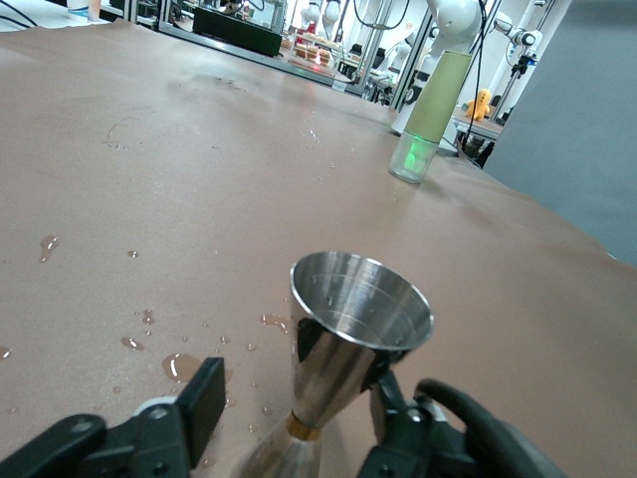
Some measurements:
1. What distance separates the spot at pixel (506, 210) from the spot at pixel (559, 339) (centimeters)? Spell it out.
Forty-five centimetres
2. Locate the jigger with one point. Not visible? Then just say skip.
(343, 344)
